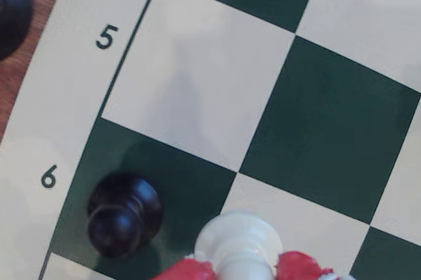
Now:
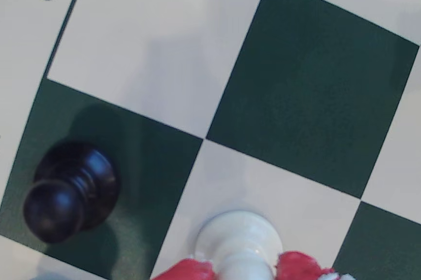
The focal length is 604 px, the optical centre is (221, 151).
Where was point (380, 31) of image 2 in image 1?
[387, 81]
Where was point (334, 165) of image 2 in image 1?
[347, 196]
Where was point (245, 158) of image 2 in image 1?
[272, 190]
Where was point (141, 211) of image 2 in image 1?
[183, 234]
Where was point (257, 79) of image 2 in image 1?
[283, 122]
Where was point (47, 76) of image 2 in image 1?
[101, 115]
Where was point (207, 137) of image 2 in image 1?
[240, 171]
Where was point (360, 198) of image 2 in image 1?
[369, 223]
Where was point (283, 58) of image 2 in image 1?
[306, 105]
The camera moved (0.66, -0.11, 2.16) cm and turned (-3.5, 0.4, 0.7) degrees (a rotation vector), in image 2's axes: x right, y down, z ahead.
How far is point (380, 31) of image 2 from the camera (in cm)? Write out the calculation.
In image 1: (387, 81)
Lens distortion: too large to triangulate
Depth ≈ 12.6 cm
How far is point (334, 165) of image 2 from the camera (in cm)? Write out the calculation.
In image 1: (347, 196)
Lens distortion: small
With the camera's turn undone = (347, 196) rotated by (3.5, -0.4, -0.7) degrees = (343, 157)
Disparity in x = 343 - 334 = 9 px, too small to triangulate
Depth ≈ 12.9 cm
